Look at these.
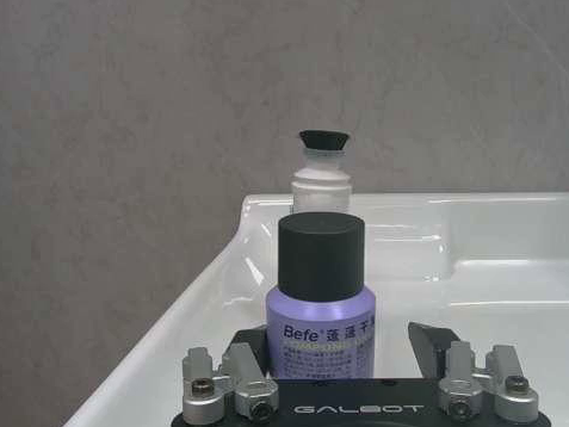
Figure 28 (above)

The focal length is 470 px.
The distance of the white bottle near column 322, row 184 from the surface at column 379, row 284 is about 16.9 cm.
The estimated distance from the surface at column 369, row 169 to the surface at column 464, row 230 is 11.9 cm.
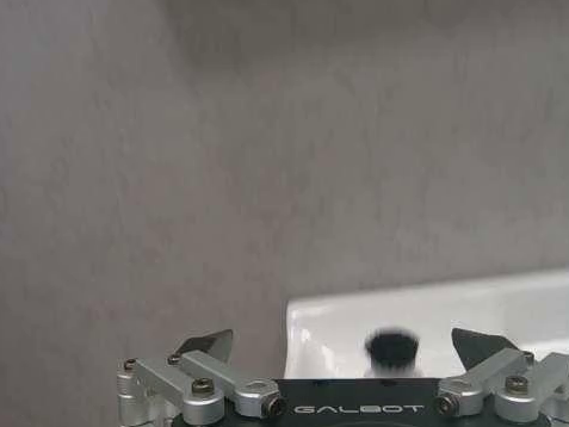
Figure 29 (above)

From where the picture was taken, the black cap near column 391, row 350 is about 26.7 cm away.
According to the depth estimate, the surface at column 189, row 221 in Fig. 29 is 48.1 cm from the camera.
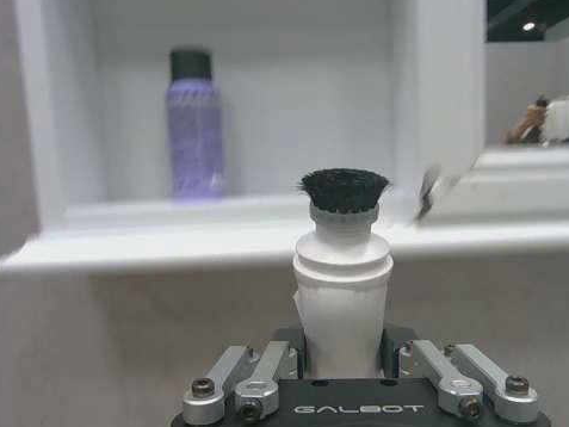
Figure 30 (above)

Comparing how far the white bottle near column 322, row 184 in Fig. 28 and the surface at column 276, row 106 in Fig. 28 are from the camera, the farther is the surface at column 276, row 106 in Fig. 28.
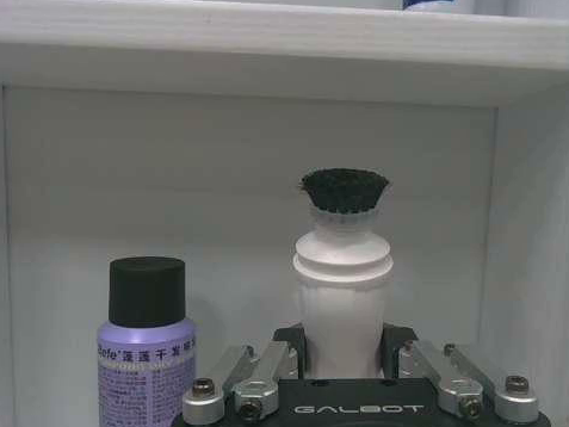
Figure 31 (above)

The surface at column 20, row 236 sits 26.4 cm from the camera.
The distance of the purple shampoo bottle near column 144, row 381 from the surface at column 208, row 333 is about 6.2 cm.
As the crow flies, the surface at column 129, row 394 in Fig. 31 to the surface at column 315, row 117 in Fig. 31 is 16.2 cm.
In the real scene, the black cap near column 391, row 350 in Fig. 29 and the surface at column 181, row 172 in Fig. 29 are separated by 28.2 cm, point to point.
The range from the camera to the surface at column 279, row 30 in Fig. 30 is 42.3 cm.
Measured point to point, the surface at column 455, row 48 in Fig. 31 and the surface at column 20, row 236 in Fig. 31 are 24.0 cm apart.
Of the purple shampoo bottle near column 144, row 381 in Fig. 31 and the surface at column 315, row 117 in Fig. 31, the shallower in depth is the purple shampoo bottle near column 144, row 381 in Fig. 31.
